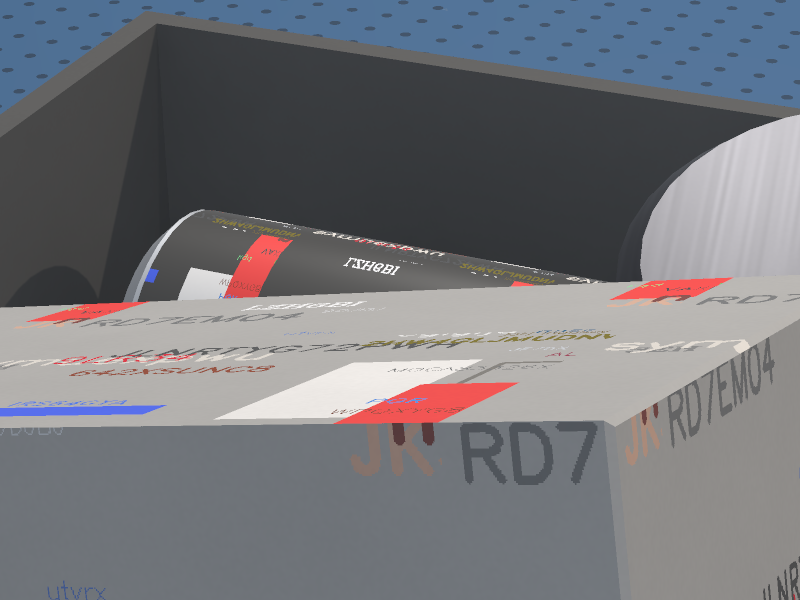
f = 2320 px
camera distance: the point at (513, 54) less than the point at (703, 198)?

no

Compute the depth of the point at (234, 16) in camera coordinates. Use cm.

69.3 centimetres

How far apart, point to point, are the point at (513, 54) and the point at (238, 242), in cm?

24.3 centimetres

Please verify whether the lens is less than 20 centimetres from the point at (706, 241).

no

